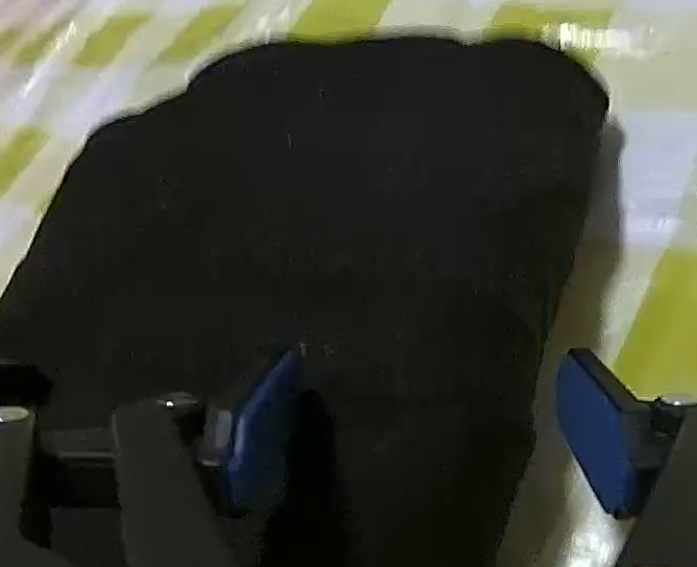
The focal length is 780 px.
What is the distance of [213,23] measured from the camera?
0.43 metres

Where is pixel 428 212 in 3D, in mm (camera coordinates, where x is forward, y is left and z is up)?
(173, -18, 16)

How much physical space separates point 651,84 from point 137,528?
24.4 cm

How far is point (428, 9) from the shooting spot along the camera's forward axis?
1.097 feet

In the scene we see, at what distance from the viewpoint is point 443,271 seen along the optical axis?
0.533ft

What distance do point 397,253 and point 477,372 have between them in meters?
0.03

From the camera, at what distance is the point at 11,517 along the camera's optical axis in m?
0.07

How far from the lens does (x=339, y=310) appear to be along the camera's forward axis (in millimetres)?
157

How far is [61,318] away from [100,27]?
0.38m

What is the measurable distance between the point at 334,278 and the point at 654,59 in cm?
17.2

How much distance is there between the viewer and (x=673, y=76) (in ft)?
0.83

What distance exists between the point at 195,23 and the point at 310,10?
0.10 m

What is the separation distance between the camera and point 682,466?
0.249 feet

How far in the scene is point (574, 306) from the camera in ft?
0.72

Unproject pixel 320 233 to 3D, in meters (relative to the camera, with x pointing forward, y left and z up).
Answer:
(0.173, 0.006, 0.011)

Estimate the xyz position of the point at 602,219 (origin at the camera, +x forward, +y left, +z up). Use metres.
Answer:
(0.232, -0.079, 0.019)

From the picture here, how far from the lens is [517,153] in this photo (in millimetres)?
181
